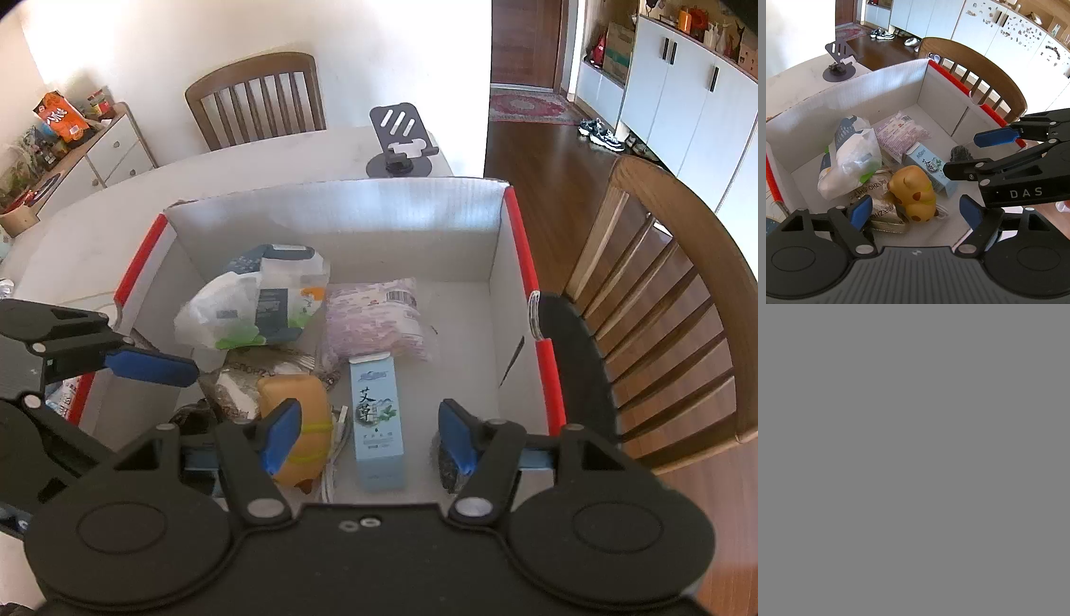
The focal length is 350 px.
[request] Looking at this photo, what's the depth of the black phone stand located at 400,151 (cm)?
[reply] Around 35.7 cm.
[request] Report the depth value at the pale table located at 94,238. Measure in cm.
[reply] Around 45.3 cm.
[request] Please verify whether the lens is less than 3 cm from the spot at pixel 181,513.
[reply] No.
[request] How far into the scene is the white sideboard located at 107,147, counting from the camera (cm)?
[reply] Around 83.3 cm.
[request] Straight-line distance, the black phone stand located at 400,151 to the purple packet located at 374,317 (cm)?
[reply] Around 22.1 cm.
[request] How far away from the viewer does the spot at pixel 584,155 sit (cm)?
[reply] Around 164.8 cm.
